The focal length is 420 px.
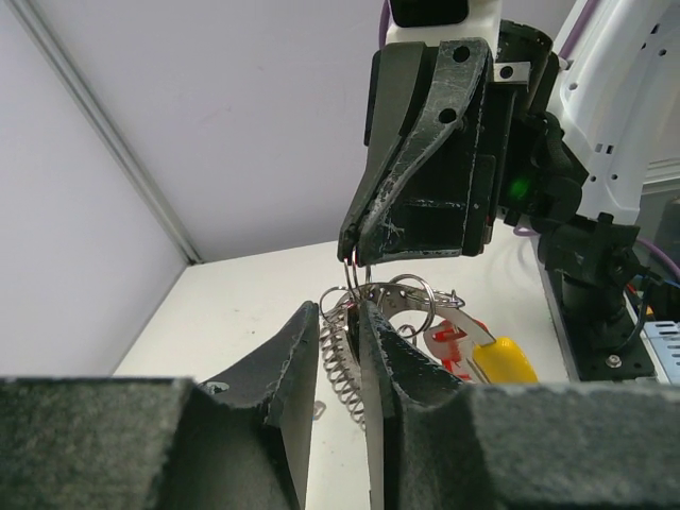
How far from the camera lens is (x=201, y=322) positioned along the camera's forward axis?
75.0cm

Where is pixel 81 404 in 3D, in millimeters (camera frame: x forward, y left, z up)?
(33, 21, -12)

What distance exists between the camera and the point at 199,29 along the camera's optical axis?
25.96 inches

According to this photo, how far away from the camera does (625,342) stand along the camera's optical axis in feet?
1.444

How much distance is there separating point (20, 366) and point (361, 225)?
0.681 m

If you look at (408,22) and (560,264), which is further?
(560,264)

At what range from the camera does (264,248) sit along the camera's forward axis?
933mm

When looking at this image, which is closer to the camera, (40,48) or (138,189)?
(40,48)

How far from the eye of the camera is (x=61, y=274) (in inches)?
27.07

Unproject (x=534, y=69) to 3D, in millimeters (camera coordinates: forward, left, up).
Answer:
(263, -124, 121)

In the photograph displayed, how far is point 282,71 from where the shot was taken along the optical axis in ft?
2.209

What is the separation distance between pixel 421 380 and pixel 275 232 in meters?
0.836

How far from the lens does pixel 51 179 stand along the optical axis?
69.6 cm

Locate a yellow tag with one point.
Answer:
(508,361)

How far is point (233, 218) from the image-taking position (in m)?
0.896

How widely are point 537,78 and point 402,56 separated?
12.2 centimetres

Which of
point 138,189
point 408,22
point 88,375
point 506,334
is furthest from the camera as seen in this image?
point 138,189

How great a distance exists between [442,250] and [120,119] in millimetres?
808

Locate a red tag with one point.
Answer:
(457, 338)
